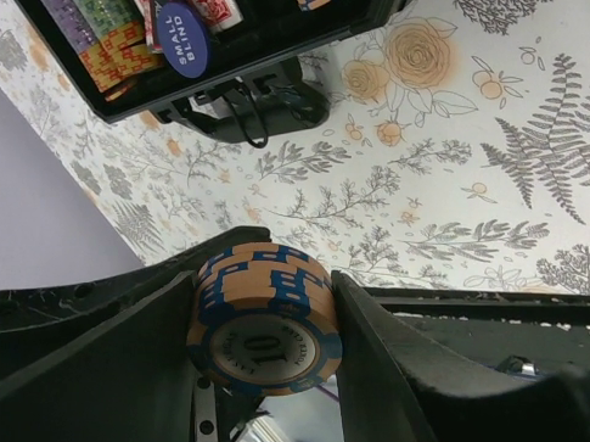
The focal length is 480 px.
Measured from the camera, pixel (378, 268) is 16 in away.
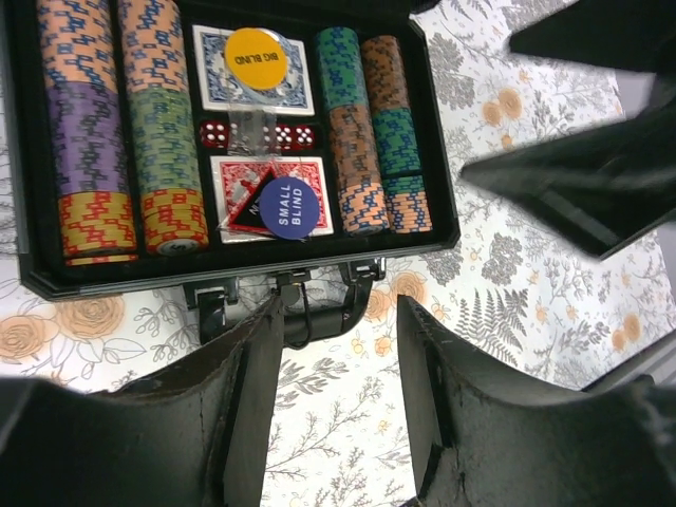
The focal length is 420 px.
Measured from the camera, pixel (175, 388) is 3 in away.
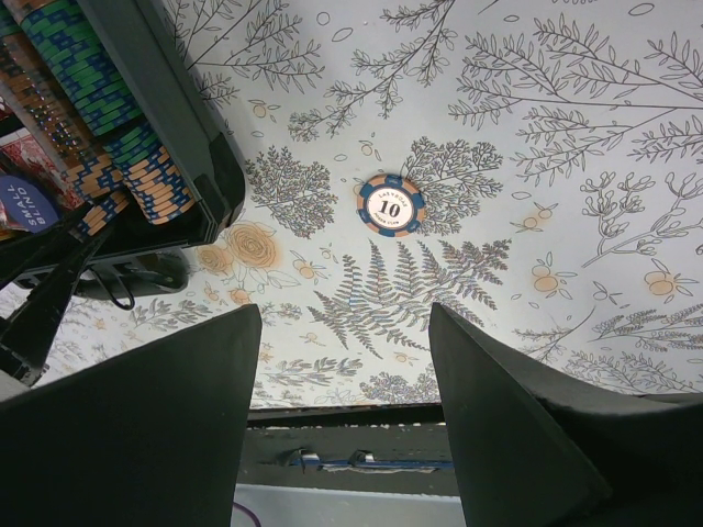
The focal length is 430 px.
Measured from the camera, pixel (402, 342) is 13 in away.
